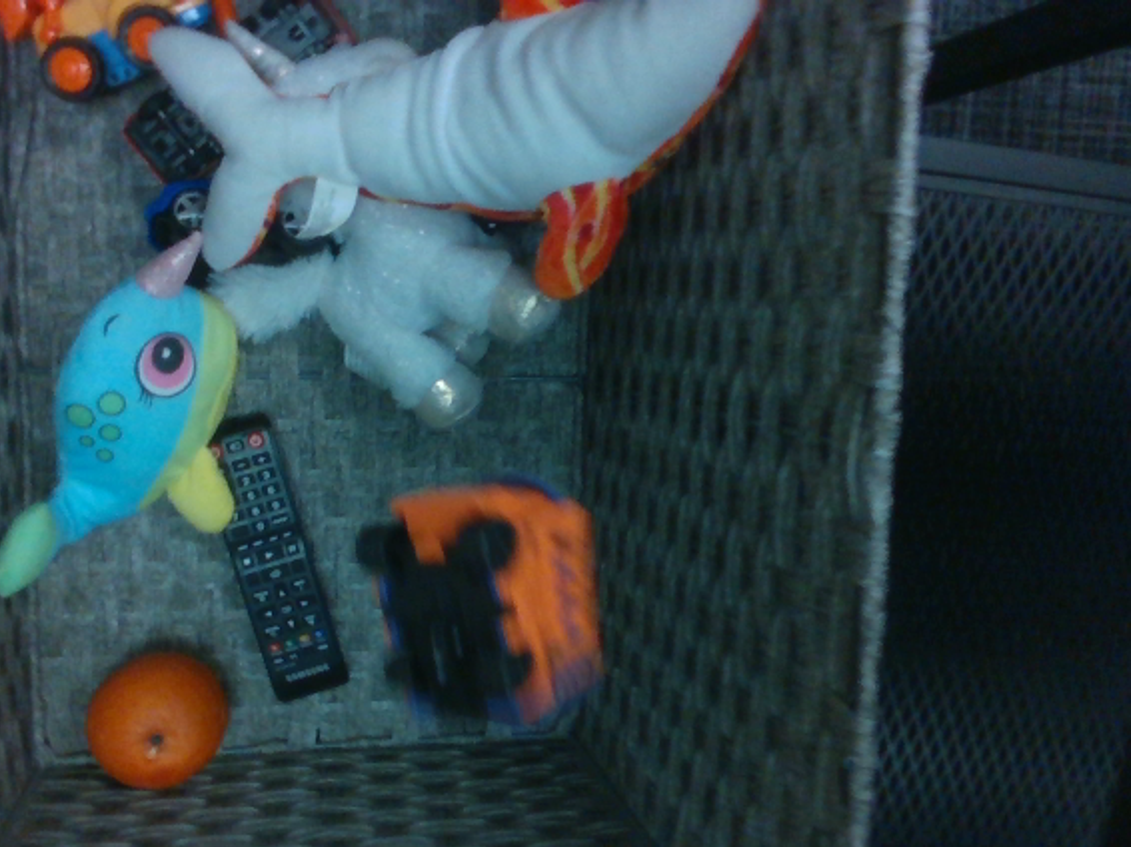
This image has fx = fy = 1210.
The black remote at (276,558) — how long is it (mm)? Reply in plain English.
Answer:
At full length, the black remote at (276,558) measures close to 158 millimetres.
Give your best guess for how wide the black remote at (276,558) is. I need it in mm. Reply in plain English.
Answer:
To grasp the black remote at (276,558), the gripper must open about 40 millimetres.
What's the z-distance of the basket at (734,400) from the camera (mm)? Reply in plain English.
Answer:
The basket at (734,400) sits 496 millimetres from the camera.
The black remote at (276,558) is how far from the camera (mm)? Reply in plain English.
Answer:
The estimated depth of the black remote at (276,558) from the camera is 658 millimetres.
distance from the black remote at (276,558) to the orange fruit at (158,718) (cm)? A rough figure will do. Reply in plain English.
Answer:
The distance of the black remote at (276,558) from the orange fruit at (158,718) is about 10 centimetres.
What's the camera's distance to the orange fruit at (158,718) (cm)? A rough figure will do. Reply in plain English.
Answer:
The estimated depth of the orange fruit at (158,718) from the camera is 62 centimetres.
